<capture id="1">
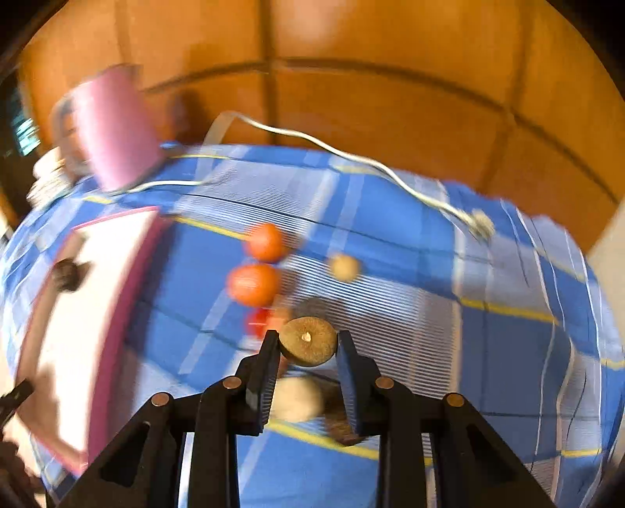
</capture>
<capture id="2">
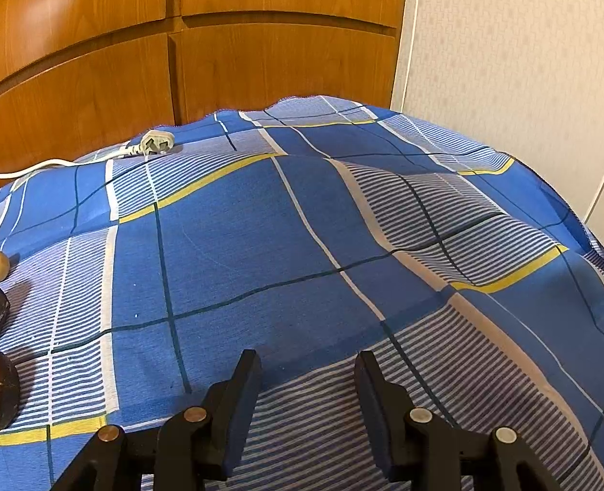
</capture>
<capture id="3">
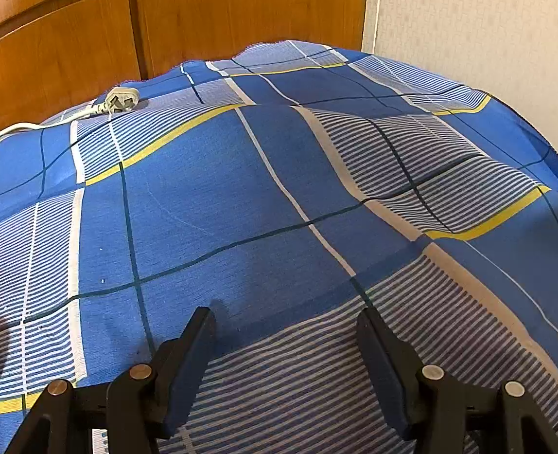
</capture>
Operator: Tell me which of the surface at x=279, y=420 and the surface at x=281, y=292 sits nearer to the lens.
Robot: the surface at x=279, y=420
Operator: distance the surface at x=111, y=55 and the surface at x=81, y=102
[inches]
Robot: 3.1 inches
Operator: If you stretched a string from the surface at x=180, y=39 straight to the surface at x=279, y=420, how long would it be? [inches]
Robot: 17.4 inches
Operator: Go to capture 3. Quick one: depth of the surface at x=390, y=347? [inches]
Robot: 3.2 inches
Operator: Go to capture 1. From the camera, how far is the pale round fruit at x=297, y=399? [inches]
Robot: 5.3 inches
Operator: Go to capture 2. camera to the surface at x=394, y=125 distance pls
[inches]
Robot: 15.0 inches
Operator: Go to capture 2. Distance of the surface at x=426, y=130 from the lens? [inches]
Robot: 14.8 inches
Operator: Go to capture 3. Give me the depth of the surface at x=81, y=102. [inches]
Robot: 13.0 inches
